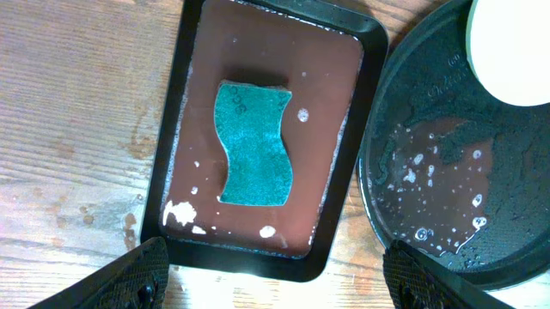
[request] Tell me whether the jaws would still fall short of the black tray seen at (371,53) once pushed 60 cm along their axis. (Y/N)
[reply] N
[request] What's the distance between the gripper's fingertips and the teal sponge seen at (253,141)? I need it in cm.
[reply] approx. 18.1 cm
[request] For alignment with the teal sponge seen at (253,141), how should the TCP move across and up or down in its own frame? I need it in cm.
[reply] left 2.2 cm / down 3.4 cm
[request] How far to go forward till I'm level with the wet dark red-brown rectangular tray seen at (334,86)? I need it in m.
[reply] approx. 0.230 m
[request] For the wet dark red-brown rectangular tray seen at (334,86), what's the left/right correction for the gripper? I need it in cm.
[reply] right 6.2 cm
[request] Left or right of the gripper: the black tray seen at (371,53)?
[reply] right
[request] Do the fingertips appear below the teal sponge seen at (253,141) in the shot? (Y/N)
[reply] Y
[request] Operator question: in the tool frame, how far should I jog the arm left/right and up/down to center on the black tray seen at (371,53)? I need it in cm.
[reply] right 9.9 cm / up 4.0 cm
